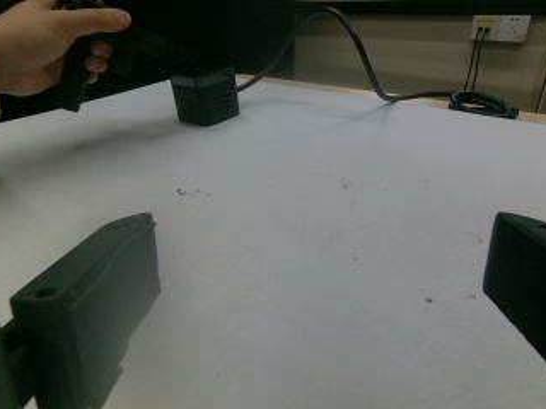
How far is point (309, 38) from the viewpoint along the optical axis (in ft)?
5.286

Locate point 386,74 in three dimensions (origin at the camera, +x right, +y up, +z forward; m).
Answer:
(0.471, 0.541, 1.516)

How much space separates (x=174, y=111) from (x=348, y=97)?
0.229 metres

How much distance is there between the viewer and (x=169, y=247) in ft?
0.779

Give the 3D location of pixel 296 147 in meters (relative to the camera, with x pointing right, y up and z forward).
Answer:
(0.023, 0.055, 0.358)

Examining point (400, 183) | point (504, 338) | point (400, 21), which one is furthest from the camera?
point (400, 21)

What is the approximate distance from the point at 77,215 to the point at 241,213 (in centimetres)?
12.4

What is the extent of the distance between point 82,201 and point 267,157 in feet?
0.516

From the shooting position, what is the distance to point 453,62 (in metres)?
1.346

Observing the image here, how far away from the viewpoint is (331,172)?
307 millimetres

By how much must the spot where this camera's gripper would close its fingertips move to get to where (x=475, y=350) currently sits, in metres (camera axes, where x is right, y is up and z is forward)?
(0.074, -0.055, 0.044)

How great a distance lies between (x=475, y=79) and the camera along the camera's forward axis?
52.44 inches

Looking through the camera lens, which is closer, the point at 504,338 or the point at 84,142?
the point at 504,338

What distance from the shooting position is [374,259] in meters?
0.211

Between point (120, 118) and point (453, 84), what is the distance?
1315mm

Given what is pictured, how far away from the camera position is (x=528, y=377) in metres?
0.143

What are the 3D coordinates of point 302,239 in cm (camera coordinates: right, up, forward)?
(1.9, -2.2, 23.3)

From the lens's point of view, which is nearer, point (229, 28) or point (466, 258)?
point (466, 258)

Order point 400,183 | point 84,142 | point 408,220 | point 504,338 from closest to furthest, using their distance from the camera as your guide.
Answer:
1. point 504,338
2. point 408,220
3. point 400,183
4. point 84,142

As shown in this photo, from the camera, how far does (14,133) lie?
0.451m

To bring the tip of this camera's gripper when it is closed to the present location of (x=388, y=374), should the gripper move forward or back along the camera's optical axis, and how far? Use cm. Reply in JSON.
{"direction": "forward", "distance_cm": 3.8}

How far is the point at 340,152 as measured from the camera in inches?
13.41

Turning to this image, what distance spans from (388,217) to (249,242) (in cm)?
9.4

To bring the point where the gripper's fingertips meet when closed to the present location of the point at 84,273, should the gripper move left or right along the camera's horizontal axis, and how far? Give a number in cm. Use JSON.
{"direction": "left", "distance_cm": 4.6}

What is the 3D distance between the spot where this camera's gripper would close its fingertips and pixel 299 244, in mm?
119

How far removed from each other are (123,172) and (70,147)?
0.106 metres

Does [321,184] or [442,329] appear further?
[321,184]
